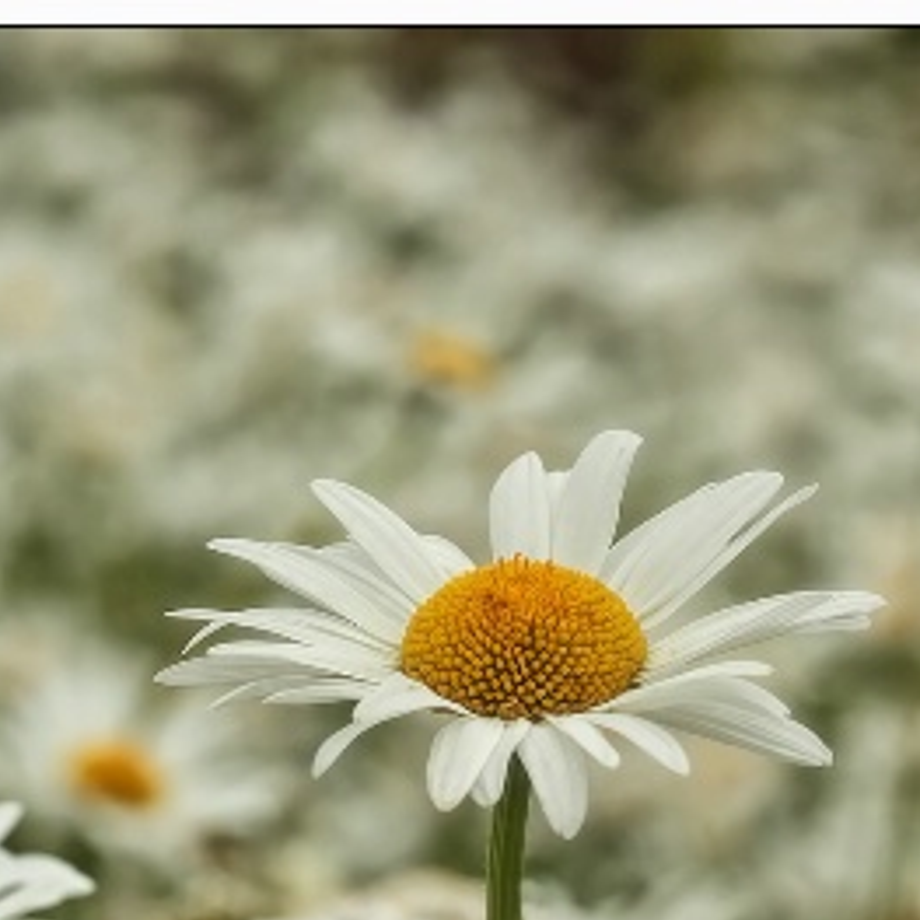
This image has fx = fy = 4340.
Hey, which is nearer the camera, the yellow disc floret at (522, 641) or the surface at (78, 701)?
the yellow disc floret at (522, 641)
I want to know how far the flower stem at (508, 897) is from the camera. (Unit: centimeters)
32.2 cm
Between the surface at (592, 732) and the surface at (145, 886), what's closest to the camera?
the surface at (592, 732)
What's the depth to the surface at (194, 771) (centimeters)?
57.4 cm
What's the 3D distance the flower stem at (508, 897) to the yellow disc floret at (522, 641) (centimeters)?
2.1 cm
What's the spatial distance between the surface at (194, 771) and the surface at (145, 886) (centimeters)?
3.0 cm
